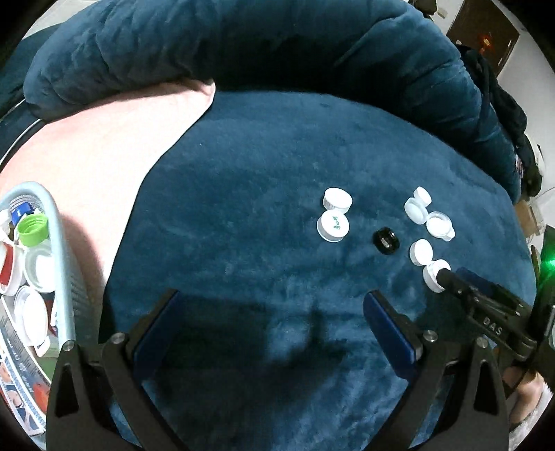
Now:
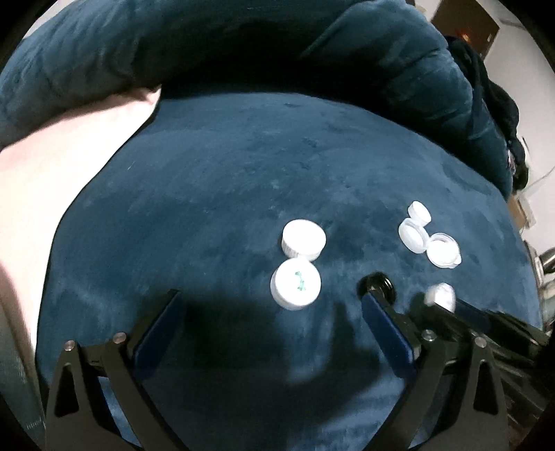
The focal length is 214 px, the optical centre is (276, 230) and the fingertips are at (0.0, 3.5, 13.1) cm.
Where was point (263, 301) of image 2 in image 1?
[312, 235]
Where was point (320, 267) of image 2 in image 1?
[348, 218]
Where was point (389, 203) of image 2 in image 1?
[398, 186]
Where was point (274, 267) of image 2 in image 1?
[318, 215]
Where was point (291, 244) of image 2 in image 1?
[330, 200]
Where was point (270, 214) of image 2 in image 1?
[314, 184]
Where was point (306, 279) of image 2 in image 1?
[340, 221]
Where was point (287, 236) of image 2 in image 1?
[327, 195]
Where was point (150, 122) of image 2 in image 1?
[209, 110]
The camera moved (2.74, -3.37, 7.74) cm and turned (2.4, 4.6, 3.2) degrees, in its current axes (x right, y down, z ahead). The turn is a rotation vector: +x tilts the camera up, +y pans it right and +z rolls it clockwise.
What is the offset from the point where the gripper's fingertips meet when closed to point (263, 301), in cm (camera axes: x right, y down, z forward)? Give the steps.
In image 1: (312, 235)
Lens distortion: small
Without the rotation = (312, 235) rotated by (-2.4, -4.6, -3.2) degrees = (295, 242)
Disparity in y = 242 - 301 = -59 px
Pixels from centre = 242 - 230 = 12 px
Depth = (focal length · move down - pixels from centre · move ahead) / disparity = (214 · (-3.37) - 12 · 7.74) / (-59) = (-721.18 - 92.88) / (-59) = -814.06 / (-59) = 13.8 cm
Right of the camera = (x - centre x) · depth / focal length = (263 - 276) · 13.8 / 214 = -0.8 cm
Down from the camera = (y - centre y) · depth / focal length = (301 - 230) · 13.8 / 214 = 4.6 cm
Offset = (right, down, depth) - fingertips = (-0.8, 4.6, 13.8) - (0.0, 3.5, 13.1) = (-0.8, 1.1, 0.7) cm
Between the fingers? maybe
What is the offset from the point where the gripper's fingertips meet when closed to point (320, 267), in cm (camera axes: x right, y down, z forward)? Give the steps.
In image 1: (348, 218)
Lens distortion: small
Without the rotation = (348, 218) rotated by (-2.4, -4.6, -3.2) degrees = (329, 224)
Disparity in y = 224 - 267 = -43 px
Pixels from centre = 224 - 230 = -6 px
Depth = (focal length · move down - pixels from centre · move ahead) / disparity = (214 · (-3.37) - (-6) · 7.74) / (-43) = (-721.18 - (-46.44)) / (-43) = -674.74 / (-43) = 15.7 cm
Right of the camera = (x - centre x) · depth / focal length = (320 - 276) · 15.7 / 214 = 3.2 cm
Down from the camera = (y - centre y) · depth / focal length = (267 - 230) · 15.7 / 214 = 2.7 cm
Offset = (right, down, depth) - fingertips = (3.2, 2.7, 15.7) - (0.0, 3.5, 13.1) = (3.2, -0.8, 2.6) cm
Between the fingers? no
